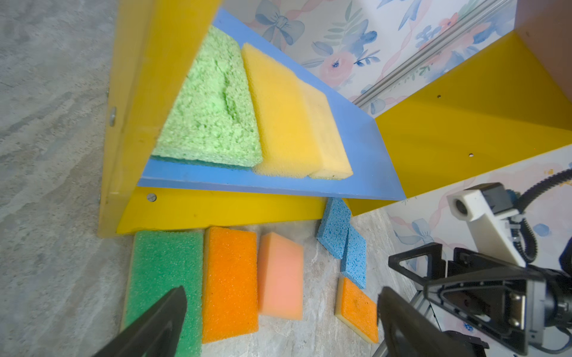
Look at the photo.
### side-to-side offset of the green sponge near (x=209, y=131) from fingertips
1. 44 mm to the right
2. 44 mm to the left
2.

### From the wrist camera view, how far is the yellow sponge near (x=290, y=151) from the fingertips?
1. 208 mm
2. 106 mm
2.

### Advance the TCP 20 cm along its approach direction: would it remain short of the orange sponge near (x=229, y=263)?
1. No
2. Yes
1.

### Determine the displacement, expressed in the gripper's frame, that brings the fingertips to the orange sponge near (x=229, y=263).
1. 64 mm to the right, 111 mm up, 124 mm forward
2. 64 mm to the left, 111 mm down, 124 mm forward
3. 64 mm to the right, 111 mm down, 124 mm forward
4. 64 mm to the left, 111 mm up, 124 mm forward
2.

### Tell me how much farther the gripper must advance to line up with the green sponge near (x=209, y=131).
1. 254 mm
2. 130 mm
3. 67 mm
3.

